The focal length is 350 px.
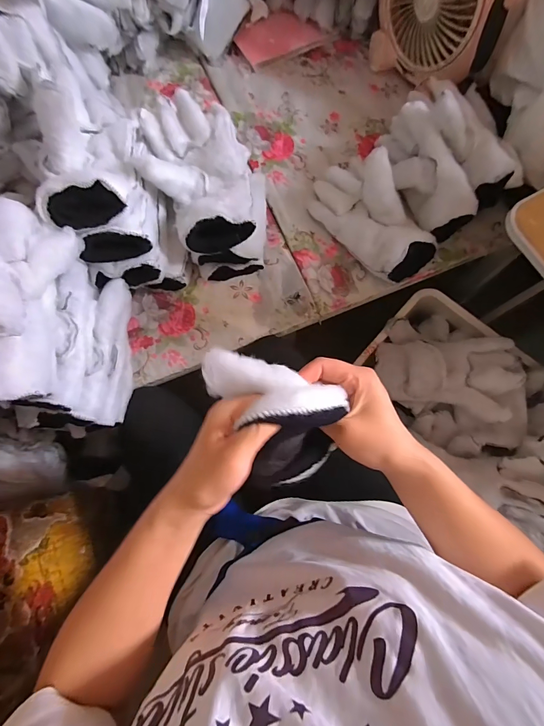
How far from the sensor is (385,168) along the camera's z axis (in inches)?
21.96

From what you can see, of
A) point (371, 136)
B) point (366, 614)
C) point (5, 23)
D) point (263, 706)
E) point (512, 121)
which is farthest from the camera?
point (371, 136)

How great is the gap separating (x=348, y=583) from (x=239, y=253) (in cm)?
45.2

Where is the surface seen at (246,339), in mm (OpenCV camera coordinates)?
(-44, -40, 590)

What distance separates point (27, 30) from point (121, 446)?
0.639m

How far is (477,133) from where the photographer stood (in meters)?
0.542

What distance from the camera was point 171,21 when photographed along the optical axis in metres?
0.642

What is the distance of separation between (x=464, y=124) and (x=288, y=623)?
2.248 ft

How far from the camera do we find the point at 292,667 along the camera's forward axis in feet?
0.714

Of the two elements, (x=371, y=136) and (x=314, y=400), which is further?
(x=371, y=136)

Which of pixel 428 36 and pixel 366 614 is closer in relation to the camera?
pixel 366 614

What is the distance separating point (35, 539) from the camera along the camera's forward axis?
47.6cm

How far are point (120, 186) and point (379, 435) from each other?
0.420 meters

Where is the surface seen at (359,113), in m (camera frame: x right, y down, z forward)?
(0.175, -0.499, 0.693)

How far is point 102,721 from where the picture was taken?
0.263m

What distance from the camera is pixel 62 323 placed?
17.90 inches

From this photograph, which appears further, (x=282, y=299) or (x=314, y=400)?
(x=282, y=299)

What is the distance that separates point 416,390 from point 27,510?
63.8 centimetres

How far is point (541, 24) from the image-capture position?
19.63 inches

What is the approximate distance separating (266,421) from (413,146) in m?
0.582

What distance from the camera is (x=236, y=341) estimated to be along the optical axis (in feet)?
1.927

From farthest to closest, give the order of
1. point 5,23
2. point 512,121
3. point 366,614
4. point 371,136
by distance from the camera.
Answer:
point 371,136
point 512,121
point 5,23
point 366,614

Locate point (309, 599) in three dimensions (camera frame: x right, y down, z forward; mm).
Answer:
(29, 183, 268)
